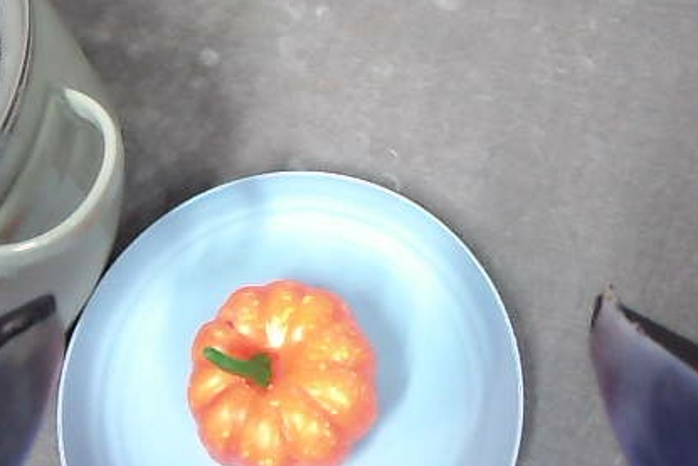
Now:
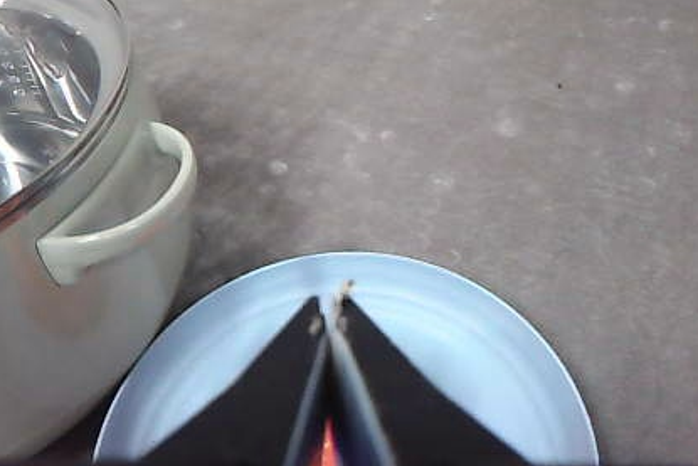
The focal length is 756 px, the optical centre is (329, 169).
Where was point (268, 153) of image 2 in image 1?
[197, 40]
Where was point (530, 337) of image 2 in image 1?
[465, 256]
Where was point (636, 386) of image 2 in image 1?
[560, 287]
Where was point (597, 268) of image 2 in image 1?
[532, 164]
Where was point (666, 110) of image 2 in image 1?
out of view
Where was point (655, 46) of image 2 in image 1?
out of view
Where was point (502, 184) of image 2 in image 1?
[441, 70]
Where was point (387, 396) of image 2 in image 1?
on the gripper
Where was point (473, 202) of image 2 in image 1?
[412, 93]
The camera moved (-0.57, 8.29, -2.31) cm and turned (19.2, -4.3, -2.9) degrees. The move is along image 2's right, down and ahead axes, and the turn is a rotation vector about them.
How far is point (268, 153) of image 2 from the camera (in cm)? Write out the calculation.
Match in image 1: (197, 40)
Lens distortion: small
With the camera's turn undone = (197, 40) rotated by (-19.2, 4.3, 2.9) degrees = (256, 291)
Shift in y = 291 - 153 = 138 px
Pixels from centre = 291 - 169 = 122 px
Depth = (focal length * move down - pixels from centre * move ahead) / shift = (756 * 8.29 - 122 * (-2.31)) / 138 = (6267.24 - (-281.82)) / 138 = 6549.06 / 138 = 47.5 cm
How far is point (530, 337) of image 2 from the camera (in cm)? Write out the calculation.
Match in image 1: (465, 256)
Lens distortion: small
With the camera's turn undone = (465, 256) rotated by (-19.2, 4.3, 2.9) degrees = (531, 548)
Shift in y = 548 - 337 = 211 px
Pixels from centre = 548 - 169 = 379 px
Depth = (focal length * move down - pixels from centre * move ahead) / shift = (756 * 8.29 - 379 * (-2.31)) / 211 = (6267.24 - (-875.49)) / 211 = 7142.73 / 211 = 33.9 cm
